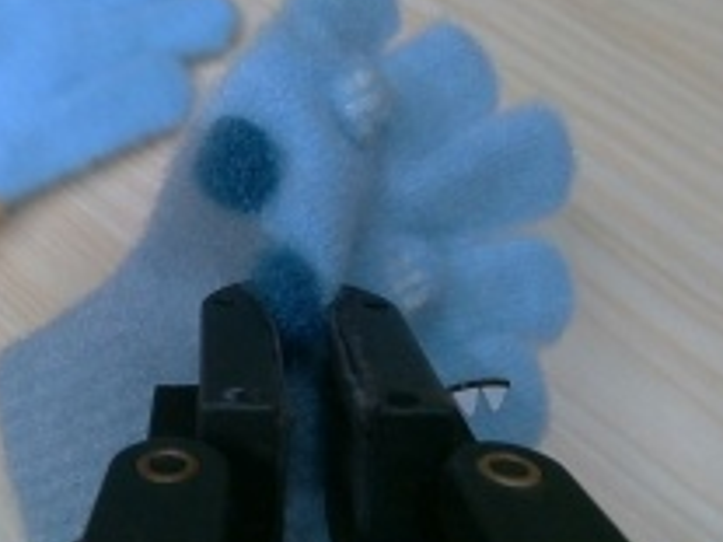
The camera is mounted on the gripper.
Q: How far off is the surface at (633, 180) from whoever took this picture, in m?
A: The camera is 0.218 m from the surface at (633, 180).
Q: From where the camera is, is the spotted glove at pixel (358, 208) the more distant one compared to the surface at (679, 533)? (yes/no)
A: no
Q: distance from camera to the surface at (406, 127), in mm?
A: 109 mm from the camera.
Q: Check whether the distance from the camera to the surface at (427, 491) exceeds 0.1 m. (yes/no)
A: no
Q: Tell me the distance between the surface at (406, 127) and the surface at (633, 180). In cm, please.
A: ~12.7 cm
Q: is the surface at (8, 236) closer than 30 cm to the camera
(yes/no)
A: yes
